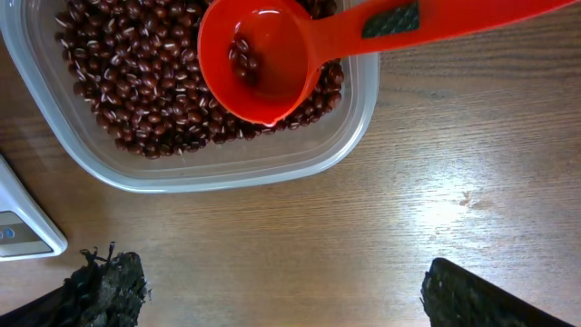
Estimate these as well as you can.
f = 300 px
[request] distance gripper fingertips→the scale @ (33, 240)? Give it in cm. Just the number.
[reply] 30
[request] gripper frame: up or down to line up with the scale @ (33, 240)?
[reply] down
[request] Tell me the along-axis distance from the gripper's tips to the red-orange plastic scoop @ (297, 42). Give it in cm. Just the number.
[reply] 8
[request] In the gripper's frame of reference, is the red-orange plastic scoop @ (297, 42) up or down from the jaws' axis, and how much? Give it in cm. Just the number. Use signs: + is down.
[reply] -7
